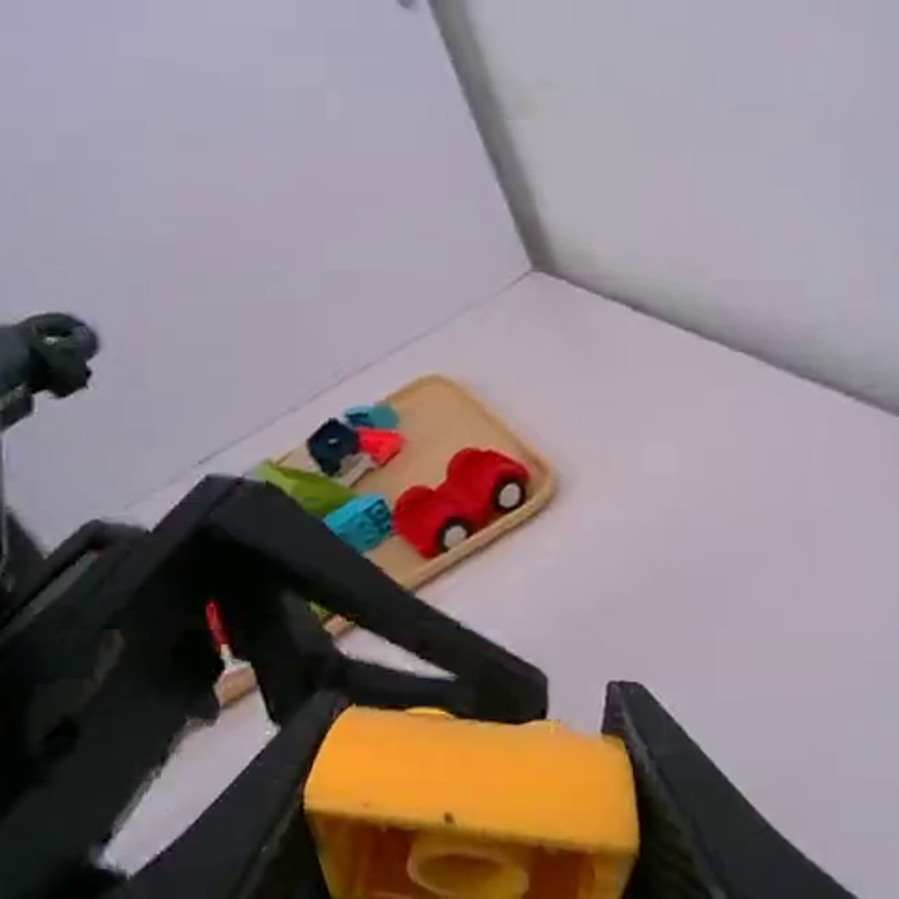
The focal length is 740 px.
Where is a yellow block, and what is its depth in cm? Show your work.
Location: (472, 772)
Opposite edges: (304, 803), (635, 803)
Apparent span = 635 - 304 = 331 px
Physical span ≈ 3.2 cm
Distance = focal length × physical span / apparent span = 740 × 3.2 / 331 = 7.2 cm
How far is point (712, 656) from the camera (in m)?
0.360
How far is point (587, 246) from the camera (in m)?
0.769
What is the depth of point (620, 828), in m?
0.068
